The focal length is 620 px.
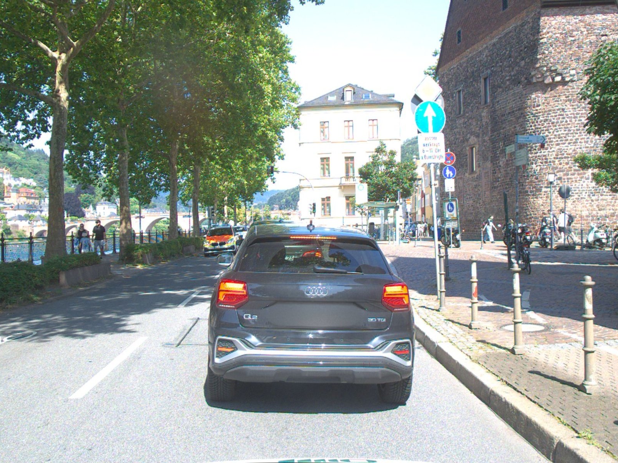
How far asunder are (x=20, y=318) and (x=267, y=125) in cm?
2902

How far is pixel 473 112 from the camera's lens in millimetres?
48714

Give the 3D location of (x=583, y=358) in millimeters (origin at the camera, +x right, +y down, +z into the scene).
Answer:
(2693, 1189, 6194)

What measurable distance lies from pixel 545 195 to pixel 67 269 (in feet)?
104

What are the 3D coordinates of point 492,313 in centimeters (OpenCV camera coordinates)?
(268, 114, 919)

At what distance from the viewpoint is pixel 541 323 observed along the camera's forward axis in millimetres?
8276

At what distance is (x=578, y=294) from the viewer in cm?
1100

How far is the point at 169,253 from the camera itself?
105 feet

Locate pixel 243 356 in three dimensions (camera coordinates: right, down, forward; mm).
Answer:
(-513, 926, 4849)

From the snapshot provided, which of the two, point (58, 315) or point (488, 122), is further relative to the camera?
point (488, 122)

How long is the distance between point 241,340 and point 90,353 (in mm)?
3490

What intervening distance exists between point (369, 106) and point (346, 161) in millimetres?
6211

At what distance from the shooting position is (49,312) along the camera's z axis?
39.2 ft

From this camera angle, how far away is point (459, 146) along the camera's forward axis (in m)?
51.5

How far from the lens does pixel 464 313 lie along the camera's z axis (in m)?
9.18

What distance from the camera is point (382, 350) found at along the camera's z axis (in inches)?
192

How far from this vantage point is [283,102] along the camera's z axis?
39.6 metres

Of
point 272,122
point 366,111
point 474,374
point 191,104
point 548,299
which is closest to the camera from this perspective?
point 474,374

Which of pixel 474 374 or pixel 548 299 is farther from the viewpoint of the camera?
pixel 548 299

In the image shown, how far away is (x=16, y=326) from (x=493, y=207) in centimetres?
3997

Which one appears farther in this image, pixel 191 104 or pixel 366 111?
pixel 366 111

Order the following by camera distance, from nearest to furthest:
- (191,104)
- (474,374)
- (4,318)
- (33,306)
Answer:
(474,374), (4,318), (33,306), (191,104)

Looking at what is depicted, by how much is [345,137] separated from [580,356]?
63722 mm
